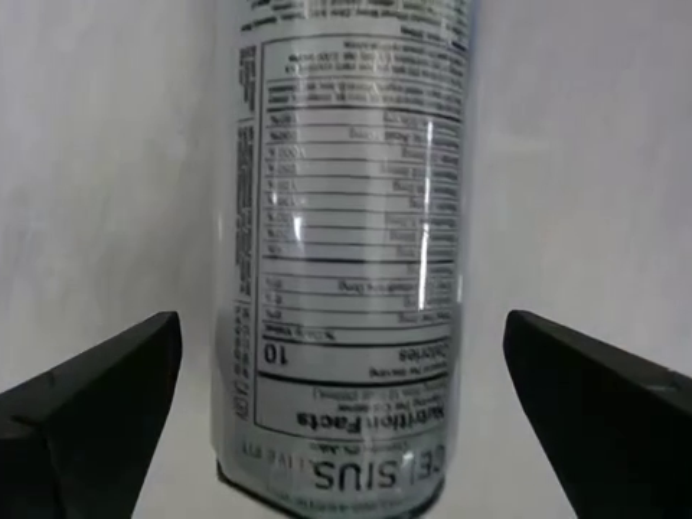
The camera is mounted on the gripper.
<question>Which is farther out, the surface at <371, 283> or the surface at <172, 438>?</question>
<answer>the surface at <172, 438></answer>
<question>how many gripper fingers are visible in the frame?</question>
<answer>Two</answer>
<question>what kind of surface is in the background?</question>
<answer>A plain, pale grey surface</answer>
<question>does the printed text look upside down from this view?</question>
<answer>Yes, it's upside down</answer>
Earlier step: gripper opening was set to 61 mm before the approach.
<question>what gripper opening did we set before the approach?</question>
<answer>The gripper opening was set to 61 mm.</answer>
